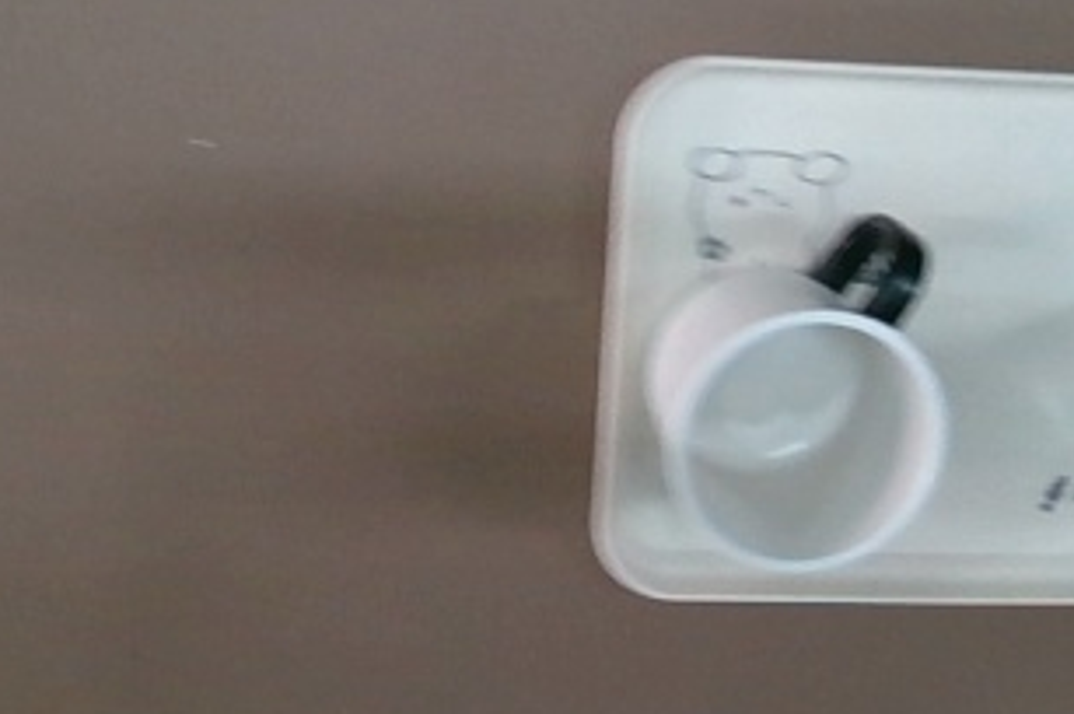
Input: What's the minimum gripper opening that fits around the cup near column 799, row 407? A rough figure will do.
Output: About 10 centimetres across.
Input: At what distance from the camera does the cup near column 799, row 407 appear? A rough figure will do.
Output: 55 centimetres or so.
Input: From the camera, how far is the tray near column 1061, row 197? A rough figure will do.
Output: The depth is 53 centimetres.
